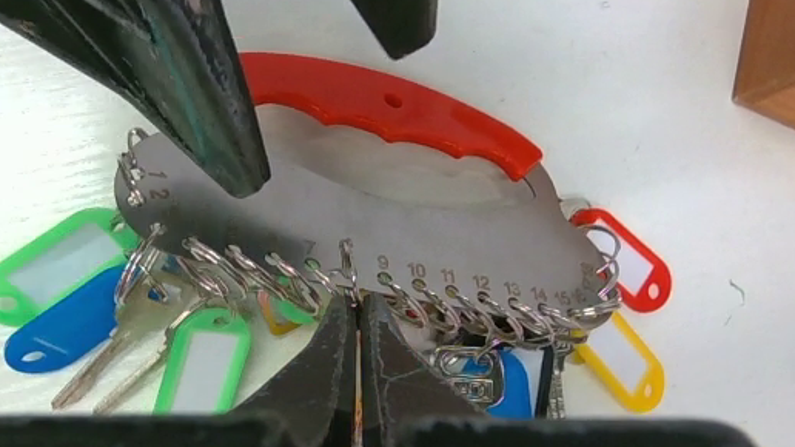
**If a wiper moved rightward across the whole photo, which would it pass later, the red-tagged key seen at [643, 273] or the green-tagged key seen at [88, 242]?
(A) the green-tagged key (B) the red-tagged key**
B

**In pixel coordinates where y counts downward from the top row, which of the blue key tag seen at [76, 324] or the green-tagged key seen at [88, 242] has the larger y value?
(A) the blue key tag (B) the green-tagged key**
A

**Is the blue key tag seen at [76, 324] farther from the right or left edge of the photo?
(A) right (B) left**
A

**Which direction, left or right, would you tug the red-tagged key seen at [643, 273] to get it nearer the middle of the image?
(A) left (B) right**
A

